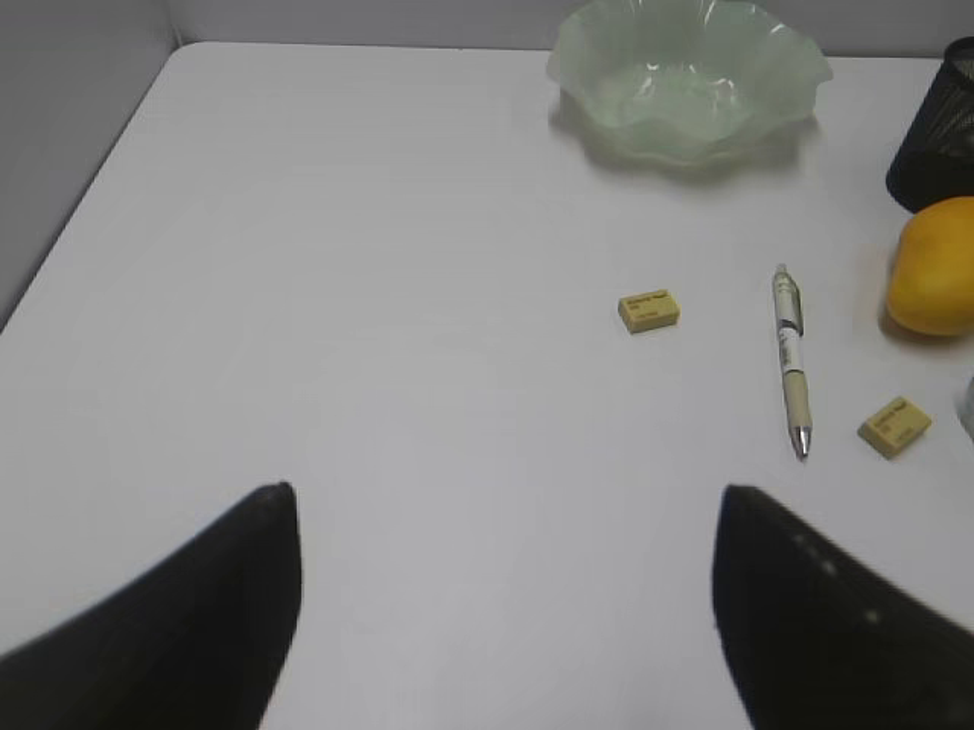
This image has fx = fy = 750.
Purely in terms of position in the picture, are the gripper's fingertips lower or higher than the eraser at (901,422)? lower
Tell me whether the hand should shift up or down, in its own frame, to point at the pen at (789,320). down
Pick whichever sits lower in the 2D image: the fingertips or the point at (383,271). the fingertips
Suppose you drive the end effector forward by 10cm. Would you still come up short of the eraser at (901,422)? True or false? true
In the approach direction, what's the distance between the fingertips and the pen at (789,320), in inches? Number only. 13.0
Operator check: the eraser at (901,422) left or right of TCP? right
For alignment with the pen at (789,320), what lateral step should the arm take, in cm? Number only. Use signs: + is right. 17.8
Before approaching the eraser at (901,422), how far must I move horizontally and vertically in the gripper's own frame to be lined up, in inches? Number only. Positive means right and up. [8.6, -4.5]
